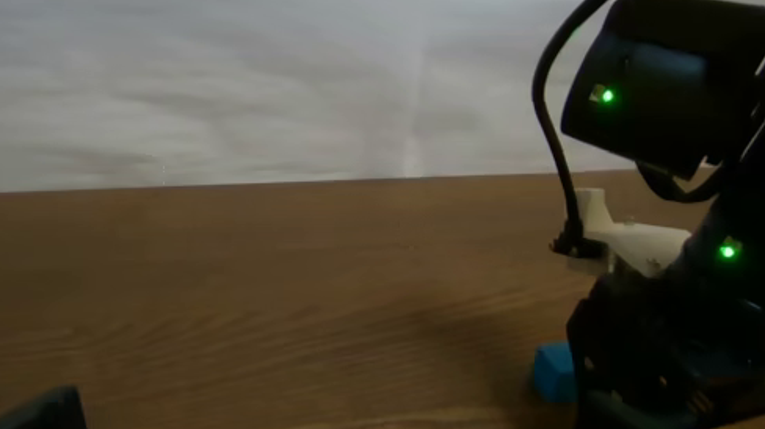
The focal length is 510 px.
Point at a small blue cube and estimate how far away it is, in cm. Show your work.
Location: (555, 365)
Edge pixels: (550, 343), (556, 402)
Size in the image = √((556 - 550)² + (402 - 343)²) = 59 px
Physical size ≈ 3.9 cm
Distance = focal length · physical size / size in the image = 510 · 3.9 / 59 = 33.7 cm
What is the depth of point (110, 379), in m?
0.344
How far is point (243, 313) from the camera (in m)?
0.414
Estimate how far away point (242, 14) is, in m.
0.552
